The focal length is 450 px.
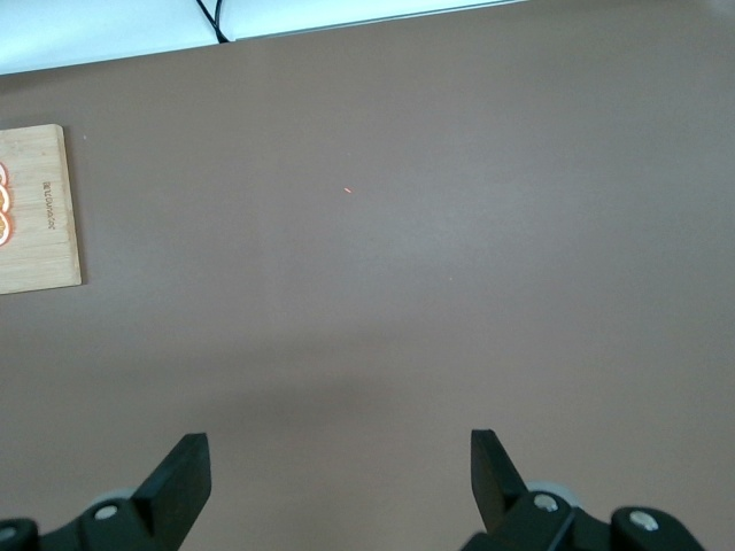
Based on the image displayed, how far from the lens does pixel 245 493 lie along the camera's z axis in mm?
657

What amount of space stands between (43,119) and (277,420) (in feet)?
1.879

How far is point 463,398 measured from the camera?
644 mm

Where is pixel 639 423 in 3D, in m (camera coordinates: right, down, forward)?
(0.388, 0.210, 0.635)

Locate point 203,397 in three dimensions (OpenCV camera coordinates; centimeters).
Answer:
(-24.8, 17.9, 65.9)

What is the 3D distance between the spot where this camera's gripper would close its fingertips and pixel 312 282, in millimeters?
495

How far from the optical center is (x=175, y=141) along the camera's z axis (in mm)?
656

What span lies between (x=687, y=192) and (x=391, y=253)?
0.432 meters

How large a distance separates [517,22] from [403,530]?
29.87 inches

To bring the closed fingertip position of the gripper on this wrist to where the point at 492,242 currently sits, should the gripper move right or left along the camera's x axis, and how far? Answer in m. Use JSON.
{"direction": "right", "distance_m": 0.186}

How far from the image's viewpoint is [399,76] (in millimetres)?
642

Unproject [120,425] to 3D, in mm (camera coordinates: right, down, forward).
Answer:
(-378, 223, 664)

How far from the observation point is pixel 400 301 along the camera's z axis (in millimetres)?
646

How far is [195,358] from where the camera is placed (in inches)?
25.93

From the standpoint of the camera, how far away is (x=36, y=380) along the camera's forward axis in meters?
0.668

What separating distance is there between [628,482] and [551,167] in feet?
1.541

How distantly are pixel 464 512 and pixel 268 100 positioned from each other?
669 mm

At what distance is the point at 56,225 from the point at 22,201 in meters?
0.061

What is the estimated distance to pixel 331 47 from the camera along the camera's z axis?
645mm

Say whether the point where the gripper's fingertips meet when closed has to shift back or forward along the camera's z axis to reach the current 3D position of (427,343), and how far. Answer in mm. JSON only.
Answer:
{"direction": "forward", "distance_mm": 482}

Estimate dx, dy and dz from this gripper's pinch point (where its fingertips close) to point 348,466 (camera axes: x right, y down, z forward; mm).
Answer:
(-21, 219, 487)

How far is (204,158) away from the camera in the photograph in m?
0.655
